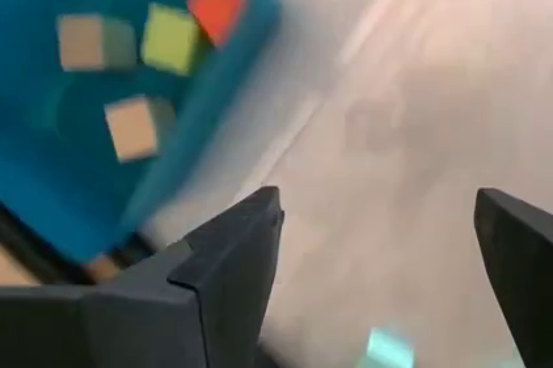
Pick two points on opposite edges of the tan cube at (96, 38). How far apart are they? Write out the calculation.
True size ≈ 3.1 cm
Edge pixels: (96, 15), (96, 70)
Size in the image = 70 − 15 = 55 px
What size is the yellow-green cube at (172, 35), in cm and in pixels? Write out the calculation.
True size ≈ 3.3 cm
Edge pixels: (165, 69), (178, 9)
Size in the image = √((178 − 165)² + (69 − 9)²) = 61 px
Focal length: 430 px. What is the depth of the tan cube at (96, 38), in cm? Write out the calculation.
Depth = focal length × true size / size in the image = 430 × 3.1 / 55 = 24.2 cm
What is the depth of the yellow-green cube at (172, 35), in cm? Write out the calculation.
Depth = focal length × true size / size in the image = 430 × 3.3 / 61 = 23.3 cm
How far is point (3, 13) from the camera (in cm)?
22.5
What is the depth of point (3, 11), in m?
0.224
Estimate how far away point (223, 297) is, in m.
0.070
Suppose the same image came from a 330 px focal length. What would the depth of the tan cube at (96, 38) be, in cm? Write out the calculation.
Depth = focal length × true size / size in the image = 330 × 3.1 / 55 = 18.6 cm
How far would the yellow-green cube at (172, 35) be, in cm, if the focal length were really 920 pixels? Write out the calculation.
Depth = focal length × true size / size in the image = 920 × 3.3 / 61 = 49.8 cm
